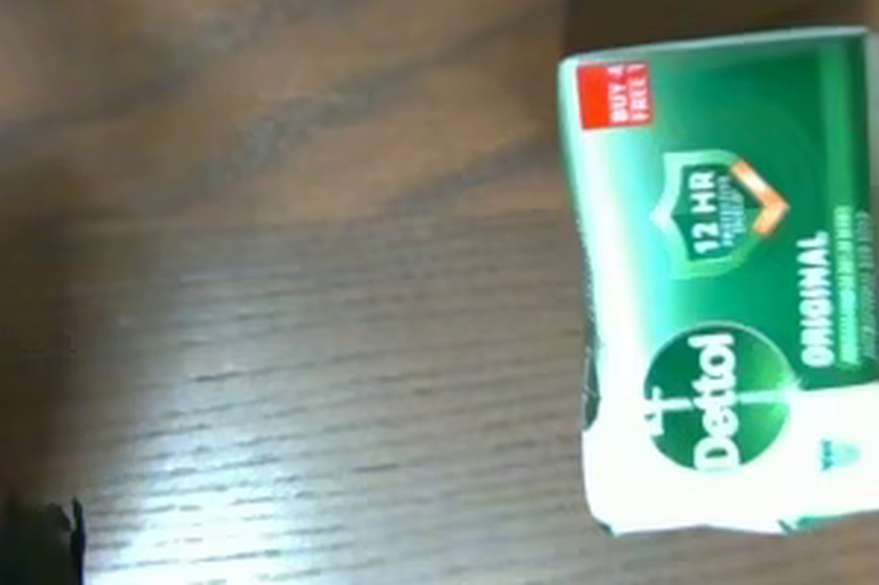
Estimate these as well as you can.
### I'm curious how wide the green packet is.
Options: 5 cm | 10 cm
5 cm

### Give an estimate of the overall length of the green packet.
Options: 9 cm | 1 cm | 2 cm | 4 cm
9 cm

